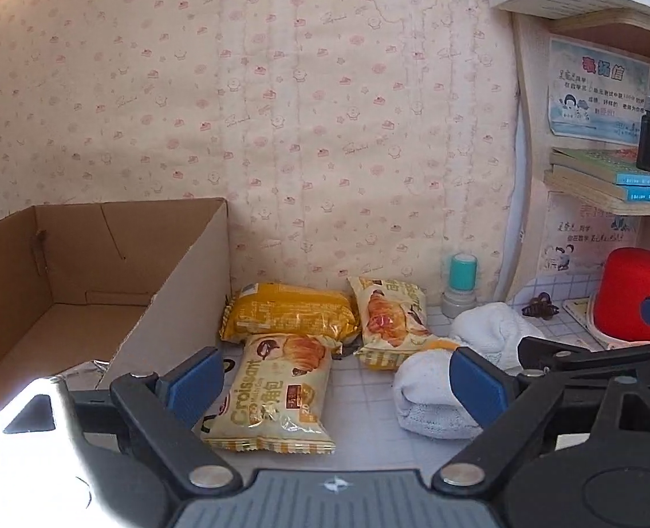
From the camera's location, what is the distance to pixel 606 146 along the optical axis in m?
0.36

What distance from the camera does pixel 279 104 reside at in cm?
35.7

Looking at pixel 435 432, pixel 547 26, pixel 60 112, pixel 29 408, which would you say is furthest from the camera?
pixel 60 112

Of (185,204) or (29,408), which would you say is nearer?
(29,408)

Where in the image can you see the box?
(187, 285)

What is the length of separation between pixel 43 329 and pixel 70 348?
0.06 meters

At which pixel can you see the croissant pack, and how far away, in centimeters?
[279,391], 25.9 centimeters

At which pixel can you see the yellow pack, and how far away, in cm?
(287,311), 36.1 cm

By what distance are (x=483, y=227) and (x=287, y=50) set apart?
0.26m

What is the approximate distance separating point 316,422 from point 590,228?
1.147 ft

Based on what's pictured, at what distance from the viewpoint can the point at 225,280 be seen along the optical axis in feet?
1.27

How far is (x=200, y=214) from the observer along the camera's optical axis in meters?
0.39

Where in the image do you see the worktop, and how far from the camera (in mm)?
(370,411), 297 mm

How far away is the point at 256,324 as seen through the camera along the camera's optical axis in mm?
353

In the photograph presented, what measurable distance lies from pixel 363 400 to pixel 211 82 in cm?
29.3

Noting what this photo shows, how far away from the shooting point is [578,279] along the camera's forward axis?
414 mm

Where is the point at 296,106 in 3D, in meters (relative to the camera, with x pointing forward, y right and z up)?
(0.358, -0.026, 0.138)

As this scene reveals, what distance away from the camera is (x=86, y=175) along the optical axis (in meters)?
0.37

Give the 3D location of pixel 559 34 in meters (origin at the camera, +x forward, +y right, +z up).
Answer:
(0.314, 0.221, 0.215)

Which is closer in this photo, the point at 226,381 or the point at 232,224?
the point at 226,381

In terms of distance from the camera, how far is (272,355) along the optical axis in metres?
0.30
